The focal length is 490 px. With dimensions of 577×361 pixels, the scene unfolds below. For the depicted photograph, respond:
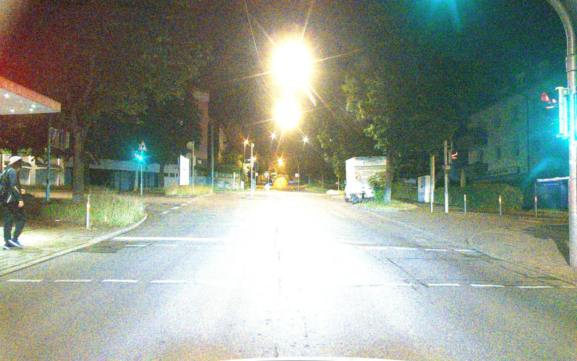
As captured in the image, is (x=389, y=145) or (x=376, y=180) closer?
(x=389, y=145)

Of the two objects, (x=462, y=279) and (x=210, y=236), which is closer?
(x=462, y=279)

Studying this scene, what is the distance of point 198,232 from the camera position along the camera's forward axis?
1423 cm

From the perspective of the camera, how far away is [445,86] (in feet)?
94.9

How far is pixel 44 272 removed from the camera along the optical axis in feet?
26.6

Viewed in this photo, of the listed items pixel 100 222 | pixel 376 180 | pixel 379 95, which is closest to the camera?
pixel 100 222

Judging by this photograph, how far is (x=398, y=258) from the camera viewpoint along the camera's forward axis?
9829 mm

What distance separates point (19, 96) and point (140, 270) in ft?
15.3

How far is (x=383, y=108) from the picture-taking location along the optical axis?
99.4ft

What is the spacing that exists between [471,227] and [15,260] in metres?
13.1

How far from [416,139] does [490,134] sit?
65.9ft

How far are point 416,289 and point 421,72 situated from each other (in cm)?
1930

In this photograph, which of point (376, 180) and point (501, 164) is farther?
point (501, 164)

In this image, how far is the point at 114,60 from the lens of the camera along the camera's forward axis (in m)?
16.8

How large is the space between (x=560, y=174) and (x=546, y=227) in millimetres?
20818

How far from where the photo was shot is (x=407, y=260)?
950 centimetres

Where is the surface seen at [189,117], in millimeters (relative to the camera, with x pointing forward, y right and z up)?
(50226, -10716, 5910)

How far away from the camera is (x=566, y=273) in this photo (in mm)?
8293

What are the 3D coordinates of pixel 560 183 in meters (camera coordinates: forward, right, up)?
(32.87, 18.12, -0.36)

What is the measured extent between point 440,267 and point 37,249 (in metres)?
8.10

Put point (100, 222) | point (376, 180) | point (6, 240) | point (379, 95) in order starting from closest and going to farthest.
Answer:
point (6, 240) < point (100, 222) < point (379, 95) < point (376, 180)

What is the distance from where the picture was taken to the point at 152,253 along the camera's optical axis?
10.2m

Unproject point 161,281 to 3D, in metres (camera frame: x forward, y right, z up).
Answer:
(7.36, -1.99, -1.50)
